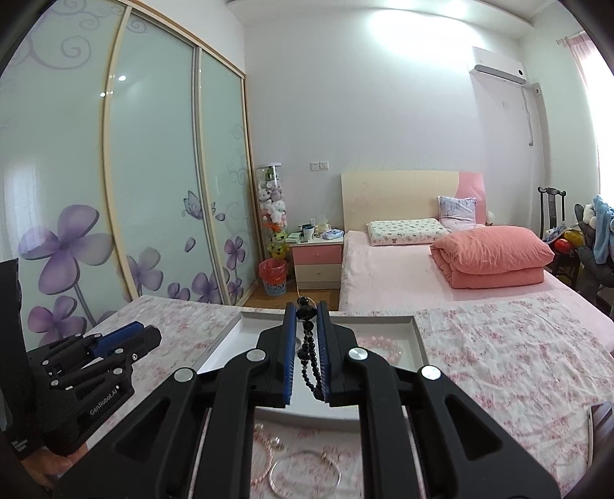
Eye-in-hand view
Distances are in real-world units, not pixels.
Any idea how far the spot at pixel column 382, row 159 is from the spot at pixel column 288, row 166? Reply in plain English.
Roughly 3.0 feet in a straight line.

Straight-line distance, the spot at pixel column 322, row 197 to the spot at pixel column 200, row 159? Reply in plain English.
Straight line: 4.0 feet.

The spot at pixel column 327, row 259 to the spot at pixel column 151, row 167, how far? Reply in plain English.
Just about 5.1 feet.

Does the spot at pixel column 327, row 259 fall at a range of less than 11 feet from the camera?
yes

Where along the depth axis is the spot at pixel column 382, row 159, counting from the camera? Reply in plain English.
Approximately 6.8 feet.

